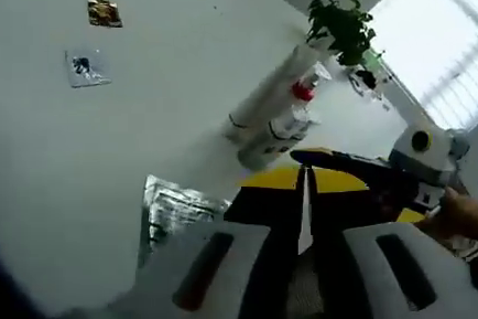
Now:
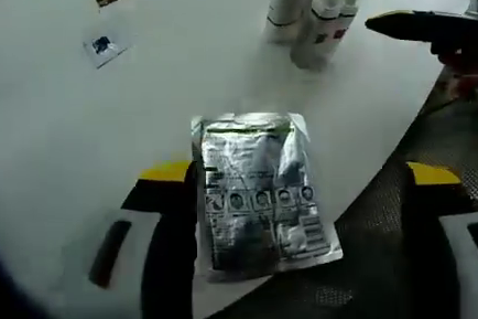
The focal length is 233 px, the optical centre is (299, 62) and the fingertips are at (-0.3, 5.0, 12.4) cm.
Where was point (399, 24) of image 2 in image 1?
[318, 159]
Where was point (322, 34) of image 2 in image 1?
[271, 147]
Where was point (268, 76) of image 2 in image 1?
[212, 164]
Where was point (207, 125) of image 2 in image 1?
[160, 189]
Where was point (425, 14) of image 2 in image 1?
[342, 156]
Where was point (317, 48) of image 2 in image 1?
[263, 156]
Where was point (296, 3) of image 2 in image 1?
[257, 113]
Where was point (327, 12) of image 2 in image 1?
[282, 133]
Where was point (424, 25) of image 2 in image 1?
[339, 164]
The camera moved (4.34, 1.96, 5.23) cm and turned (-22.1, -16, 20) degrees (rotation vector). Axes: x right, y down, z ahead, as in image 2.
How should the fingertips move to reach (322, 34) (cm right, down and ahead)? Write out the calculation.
Match in image 1: (271, 147)
Lens distortion: small
With the camera's turn undone = (271, 147) rotated by (22.1, 16, -20) degrees = (350, 48)
Parallax in x = 350 - 322 = 28 px
Pixels from centre = 350 - 299 = 51 px
Depth = (focal length * move right - pixels from centre * move ahead) / parallax = (233 * 4.34 - 51 * 5.23) / 28 = (1011.22 - 266.73) / 28 = 744.49 / 28 = 26.6 cm
Right of the camera = (x - centre x) * depth / focal length = (322 - 299) * 26.6 / 233 = 2.6 cm
Down from the camera = (y - centre y) * depth / focal length = (34 - 62) * 26.6 / 233 = -3.2 cm
Offset = (right, down, depth) - fingertips = (2.6, -3.2, 26.6) - (-0.3, 5.0, 12.4) = (2.9, -8.2, 14.2) cm
Would closing now pinch that exact spot? no
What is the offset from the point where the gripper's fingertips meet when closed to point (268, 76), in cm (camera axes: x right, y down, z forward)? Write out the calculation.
Match in image 1: (212, 164)
Lens distortion: too large to triangulate
Depth by eye ~ 27.8 cm
Right of the camera = (x - centre x) * depth / focal length = (268 - 299) * 27.8 / 233 = -3.7 cm
Down from the camera = (y - centre y) * depth / focal length = (76 - 62) * 27.8 / 233 = 1.7 cm
Offset = (right, down, depth) - fingertips = (-3.7, 1.7, 27.8) - (-0.3, 5.0, 12.4) = (-3.4, -3.3, 15.4) cm
Would closing now pinch that exact spot? no
